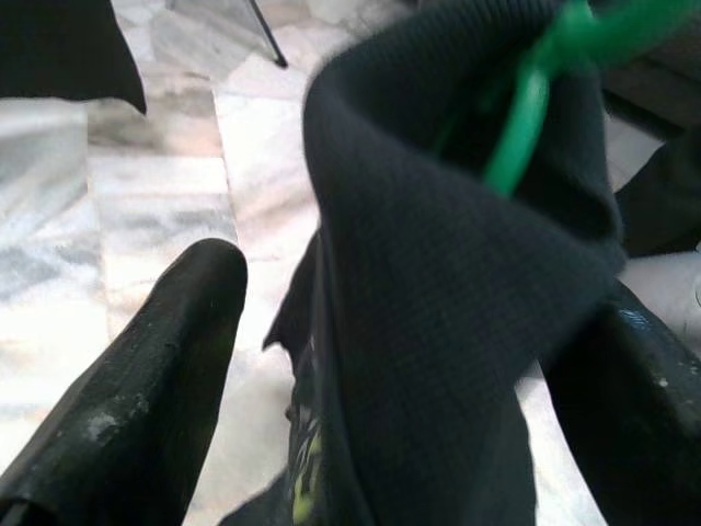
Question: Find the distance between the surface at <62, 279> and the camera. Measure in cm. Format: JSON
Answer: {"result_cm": 85}

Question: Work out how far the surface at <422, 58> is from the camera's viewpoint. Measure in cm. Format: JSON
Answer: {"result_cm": 6}

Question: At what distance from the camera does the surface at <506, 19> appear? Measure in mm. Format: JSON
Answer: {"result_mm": 64}

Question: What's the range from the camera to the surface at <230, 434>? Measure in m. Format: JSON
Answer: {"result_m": 0.76}

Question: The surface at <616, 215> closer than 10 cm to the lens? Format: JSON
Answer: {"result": true}

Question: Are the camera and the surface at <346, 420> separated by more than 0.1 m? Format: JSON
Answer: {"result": false}

